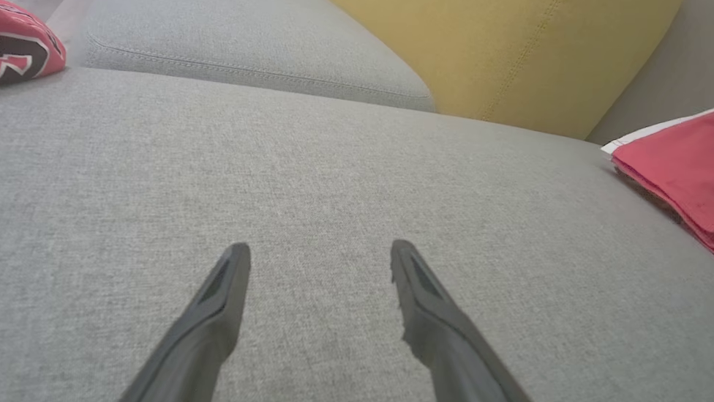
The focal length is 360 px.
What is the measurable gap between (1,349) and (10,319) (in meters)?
0.010

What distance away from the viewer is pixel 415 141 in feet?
0.992

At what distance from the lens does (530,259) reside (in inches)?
8.44

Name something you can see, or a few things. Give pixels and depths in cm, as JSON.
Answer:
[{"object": "yellow back cushion", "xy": [493, 23], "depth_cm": 60.1}]

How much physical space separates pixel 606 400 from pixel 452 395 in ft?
0.442

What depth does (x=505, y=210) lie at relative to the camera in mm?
251

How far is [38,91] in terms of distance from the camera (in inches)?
7.98

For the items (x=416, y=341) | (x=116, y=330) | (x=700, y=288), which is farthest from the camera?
(x=700, y=288)

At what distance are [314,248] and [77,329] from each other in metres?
0.095

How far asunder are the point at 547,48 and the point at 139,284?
2.076ft

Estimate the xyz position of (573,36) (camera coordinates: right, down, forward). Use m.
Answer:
(0.317, -0.242, 0.565)

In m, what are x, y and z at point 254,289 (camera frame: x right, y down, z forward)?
(-0.040, 0.035, 0.136)

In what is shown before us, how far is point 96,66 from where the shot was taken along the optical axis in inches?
15.21

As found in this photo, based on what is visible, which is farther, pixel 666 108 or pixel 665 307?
pixel 666 108

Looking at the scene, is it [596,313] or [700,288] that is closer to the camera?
[596,313]

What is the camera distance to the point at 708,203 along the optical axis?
36.2 centimetres

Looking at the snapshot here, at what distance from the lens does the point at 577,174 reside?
0.369m

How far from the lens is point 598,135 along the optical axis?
76.3 centimetres
